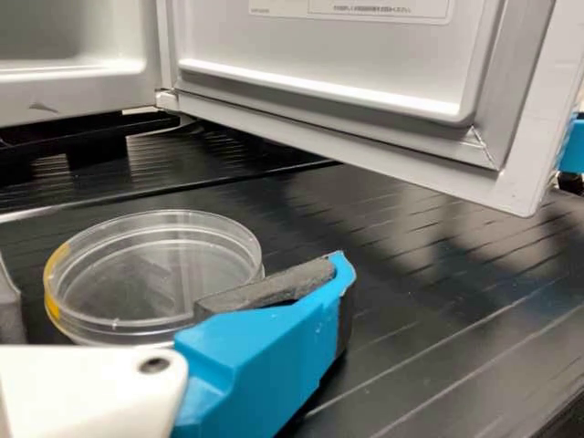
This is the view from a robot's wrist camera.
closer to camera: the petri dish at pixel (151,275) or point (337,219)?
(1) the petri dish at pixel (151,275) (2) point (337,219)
(1) the petri dish at pixel (151,275)
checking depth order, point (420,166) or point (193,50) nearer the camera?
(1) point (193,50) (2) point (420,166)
(2) point (420,166)
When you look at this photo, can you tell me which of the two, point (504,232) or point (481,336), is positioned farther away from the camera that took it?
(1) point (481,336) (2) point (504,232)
(2) point (504,232)
